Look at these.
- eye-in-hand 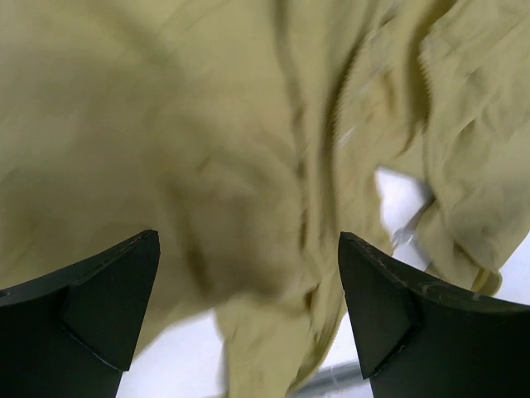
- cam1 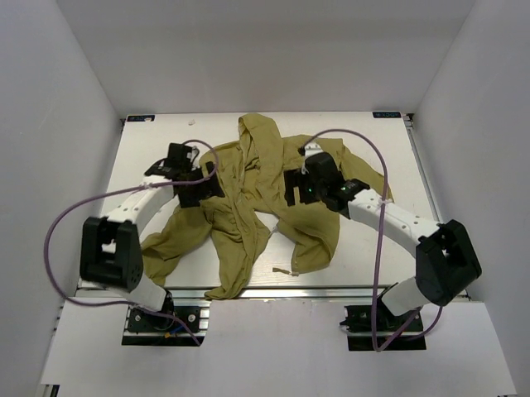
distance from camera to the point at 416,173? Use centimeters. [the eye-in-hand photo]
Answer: 28.4
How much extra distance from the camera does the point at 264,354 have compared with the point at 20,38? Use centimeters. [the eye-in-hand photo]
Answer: 13.7
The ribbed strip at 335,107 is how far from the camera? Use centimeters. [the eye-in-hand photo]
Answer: 21.7
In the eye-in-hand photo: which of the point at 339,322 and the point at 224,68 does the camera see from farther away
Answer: point at 339,322
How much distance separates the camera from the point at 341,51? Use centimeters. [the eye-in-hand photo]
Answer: 20.1
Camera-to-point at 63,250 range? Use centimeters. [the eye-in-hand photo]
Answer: 19.2
